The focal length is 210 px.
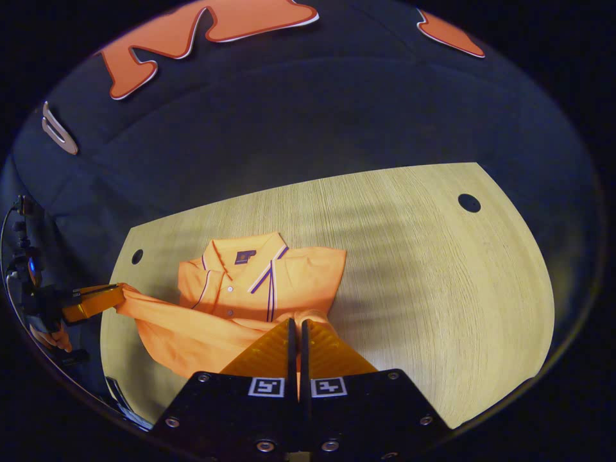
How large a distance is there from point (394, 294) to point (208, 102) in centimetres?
43.1

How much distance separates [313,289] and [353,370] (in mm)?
209

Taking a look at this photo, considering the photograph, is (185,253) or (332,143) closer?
(332,143)

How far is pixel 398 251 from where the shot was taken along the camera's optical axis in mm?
300

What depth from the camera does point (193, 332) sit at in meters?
0.17

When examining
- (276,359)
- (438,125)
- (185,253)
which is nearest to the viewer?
(276,359)

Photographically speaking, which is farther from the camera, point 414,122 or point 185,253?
point 185,253

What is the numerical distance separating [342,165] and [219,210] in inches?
11.97

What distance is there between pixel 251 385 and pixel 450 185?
489 mm

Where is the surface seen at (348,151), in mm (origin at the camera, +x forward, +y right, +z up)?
(364, 79, 173)

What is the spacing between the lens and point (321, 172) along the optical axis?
0.42m

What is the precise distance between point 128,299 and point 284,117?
0.38 metres

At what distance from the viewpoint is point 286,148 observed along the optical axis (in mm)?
350

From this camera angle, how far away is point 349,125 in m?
0.31

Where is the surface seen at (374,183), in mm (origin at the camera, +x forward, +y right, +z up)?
(409, 141, 114)

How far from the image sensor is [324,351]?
9.7 cm

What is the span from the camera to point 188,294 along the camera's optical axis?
0.31 meters

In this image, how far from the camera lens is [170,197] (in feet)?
1.42

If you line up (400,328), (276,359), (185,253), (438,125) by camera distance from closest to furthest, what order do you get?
(276,359) → (400,328) → (438,125) → (185,253)

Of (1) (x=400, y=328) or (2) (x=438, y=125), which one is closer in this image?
(1) (x=400, y=328)

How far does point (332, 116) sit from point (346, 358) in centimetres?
35.4

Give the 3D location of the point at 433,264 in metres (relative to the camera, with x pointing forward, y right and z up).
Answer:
(0.272, 0.195, -0.056)

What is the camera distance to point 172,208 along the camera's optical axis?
47.2 centimetres
